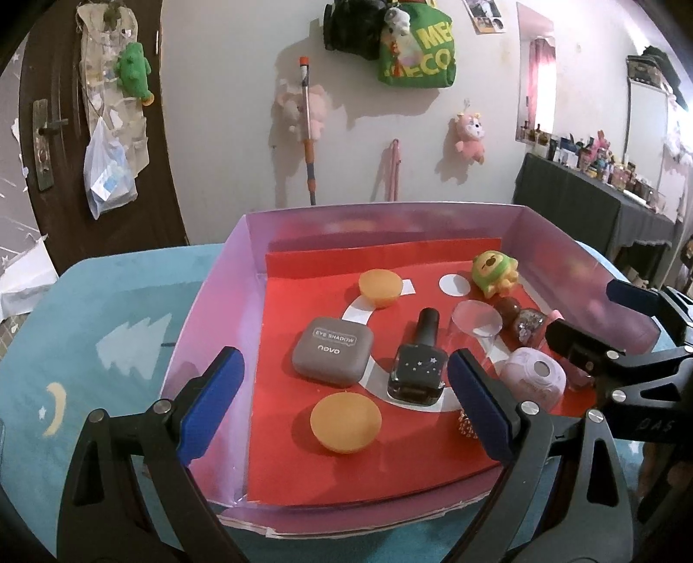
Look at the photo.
How far from the point at x=421, y=470 is the point at x=147, y=194?
(A) 4545 millimeters
(B) 8822 millimeters
(C) 2342 millimeters
(D) 1206 millimeters
(D) 1206 millimeters

what is distance between the point at x=231, y=183 and the point at x=167, y=242
(A) 214 millimeters
(B) 411 millimeters
(B) 411 millimeters

What's the z-distance of the point at x=231, y=183 from the camera?
(A) 375 millimeters
(B) 774 millimeters
(C) 539 millimeters
(D) 1113 millimeters
(D) 1113 millimeters

